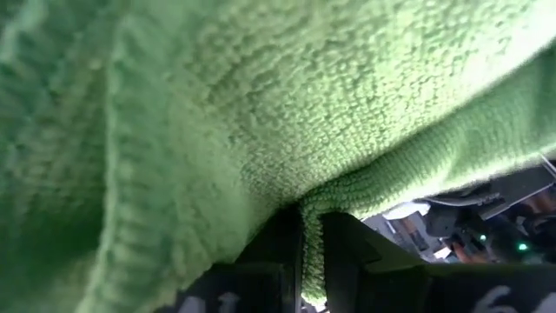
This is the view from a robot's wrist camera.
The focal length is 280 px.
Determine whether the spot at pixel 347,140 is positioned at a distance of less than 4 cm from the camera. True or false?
false
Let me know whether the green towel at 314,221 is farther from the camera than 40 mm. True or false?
true
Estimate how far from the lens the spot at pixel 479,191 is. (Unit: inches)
6.9
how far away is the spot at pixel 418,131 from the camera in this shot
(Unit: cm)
8.7
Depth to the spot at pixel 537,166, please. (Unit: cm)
15.6
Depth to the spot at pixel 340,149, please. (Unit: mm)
79
